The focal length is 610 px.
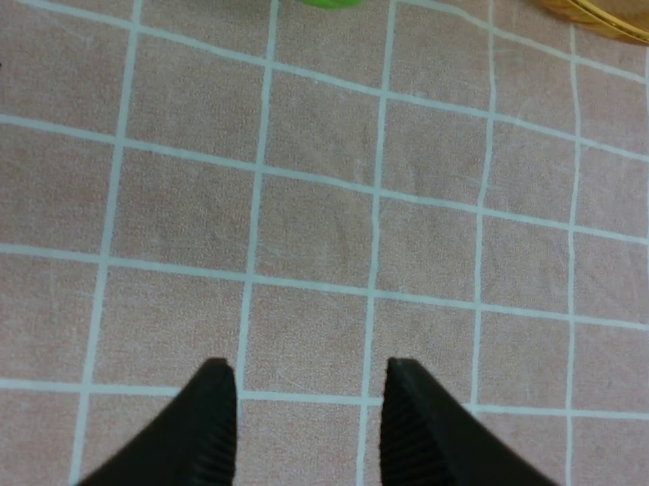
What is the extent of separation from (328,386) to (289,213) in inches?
2.47

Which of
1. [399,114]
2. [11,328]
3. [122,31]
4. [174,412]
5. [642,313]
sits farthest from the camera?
[642,313]

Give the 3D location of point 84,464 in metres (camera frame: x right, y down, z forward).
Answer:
(-0.071, 0.066, 0.179)

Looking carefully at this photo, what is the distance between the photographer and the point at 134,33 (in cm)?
20.2

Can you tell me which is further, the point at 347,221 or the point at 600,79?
the point at 600,79

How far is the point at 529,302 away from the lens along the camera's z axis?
25.5 centimetres

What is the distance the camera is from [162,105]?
7.97 inches

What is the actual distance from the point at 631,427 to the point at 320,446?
148mm

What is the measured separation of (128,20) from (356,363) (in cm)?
14.1

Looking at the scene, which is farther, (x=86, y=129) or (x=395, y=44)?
(x=395, y=44)

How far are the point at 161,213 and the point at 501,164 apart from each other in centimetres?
14.1

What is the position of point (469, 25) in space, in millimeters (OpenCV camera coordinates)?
(60, -90, 259)

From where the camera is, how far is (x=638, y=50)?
0.30m

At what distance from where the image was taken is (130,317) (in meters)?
0.19

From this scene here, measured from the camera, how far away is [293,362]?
8.27 inches

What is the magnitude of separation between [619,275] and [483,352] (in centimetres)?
8.2

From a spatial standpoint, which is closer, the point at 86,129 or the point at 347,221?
the point at 86,129

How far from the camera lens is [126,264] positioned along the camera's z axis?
0.19 metres

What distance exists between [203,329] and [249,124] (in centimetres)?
7.3

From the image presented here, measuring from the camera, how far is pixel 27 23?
0.19 m

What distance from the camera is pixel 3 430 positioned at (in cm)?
17.1

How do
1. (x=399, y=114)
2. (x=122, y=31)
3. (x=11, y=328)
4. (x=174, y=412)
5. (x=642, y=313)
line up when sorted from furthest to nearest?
(x=642, y=313), (x=399, y=114), (x=122, y=31), (x=11, y=328), (x=174, y=412)

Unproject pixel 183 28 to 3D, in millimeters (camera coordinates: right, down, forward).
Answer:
(-48, -74, 209)
